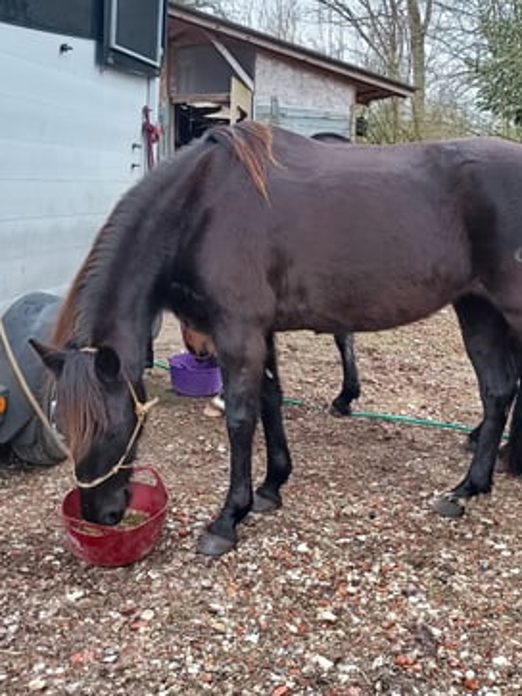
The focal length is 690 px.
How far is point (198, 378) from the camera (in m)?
4.461
